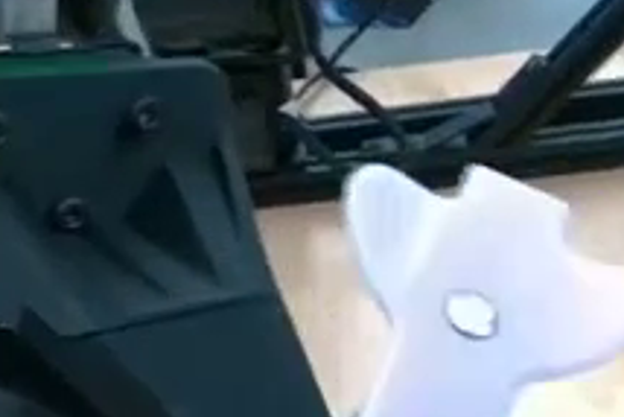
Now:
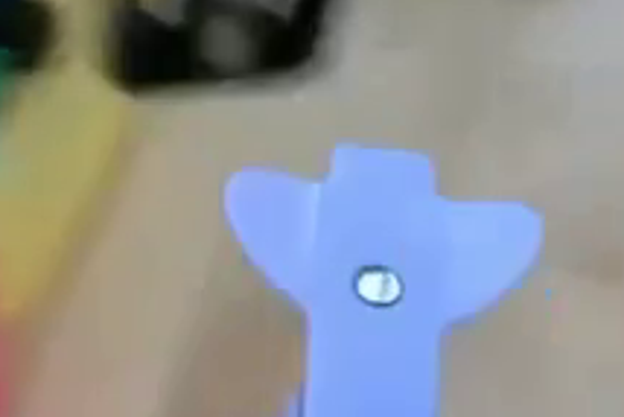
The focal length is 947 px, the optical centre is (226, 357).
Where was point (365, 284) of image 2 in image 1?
moved
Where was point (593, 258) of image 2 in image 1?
out of view
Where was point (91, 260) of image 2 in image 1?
out of view
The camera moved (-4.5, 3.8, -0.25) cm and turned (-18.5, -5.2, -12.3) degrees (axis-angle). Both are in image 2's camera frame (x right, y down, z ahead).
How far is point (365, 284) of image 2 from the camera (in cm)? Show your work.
Match in image 1: it moved, so can't triangulate
Estimated depth ≈ 9.0 cm
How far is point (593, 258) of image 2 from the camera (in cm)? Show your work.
Match in image 1: out of view, so can't triangulate
Estimated depth ≈ 33.0 cm
